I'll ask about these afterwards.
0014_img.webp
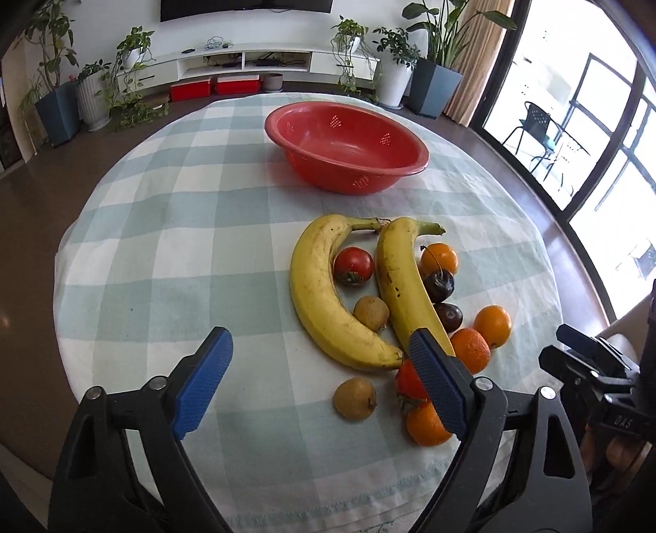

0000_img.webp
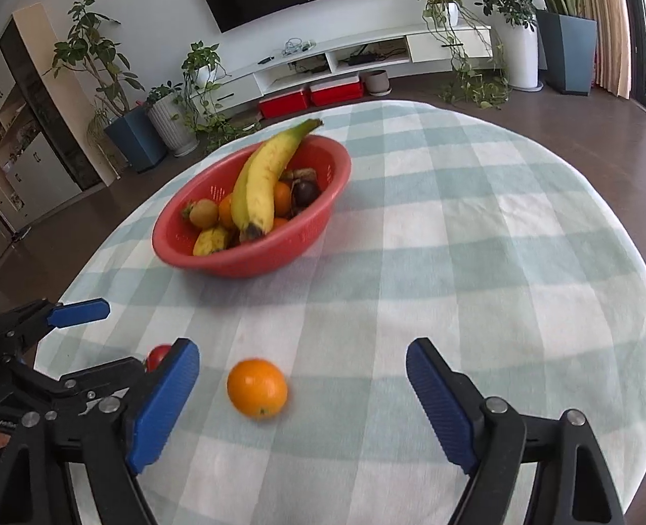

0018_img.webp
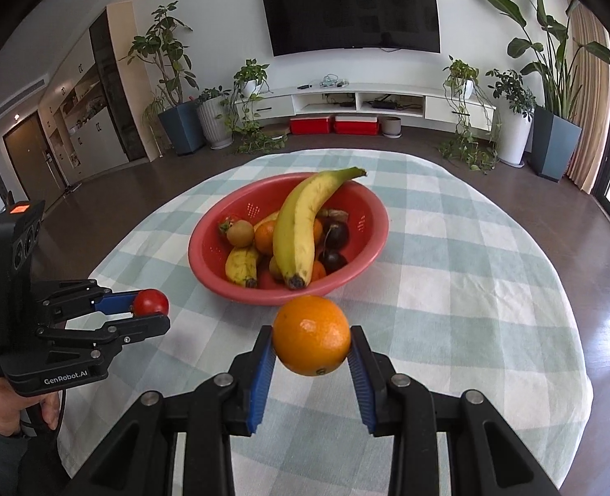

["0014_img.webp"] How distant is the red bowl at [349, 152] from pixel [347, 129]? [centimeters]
3.9
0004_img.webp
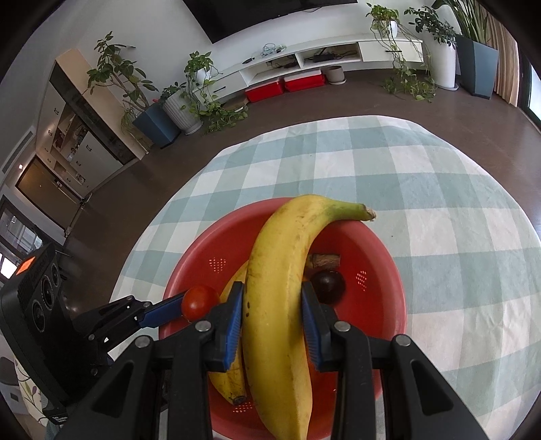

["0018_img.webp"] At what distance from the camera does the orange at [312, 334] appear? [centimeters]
9.7
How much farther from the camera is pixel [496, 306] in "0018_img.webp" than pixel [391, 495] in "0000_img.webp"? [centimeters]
6.8
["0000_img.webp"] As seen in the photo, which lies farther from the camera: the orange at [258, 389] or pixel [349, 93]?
pixel [349, 93]
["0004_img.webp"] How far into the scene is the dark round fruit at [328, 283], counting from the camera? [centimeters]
15.8
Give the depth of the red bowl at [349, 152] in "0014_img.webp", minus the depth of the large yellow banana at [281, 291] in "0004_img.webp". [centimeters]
23.9
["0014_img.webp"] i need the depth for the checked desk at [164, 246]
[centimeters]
20.2
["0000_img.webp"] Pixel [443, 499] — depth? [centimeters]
11.3
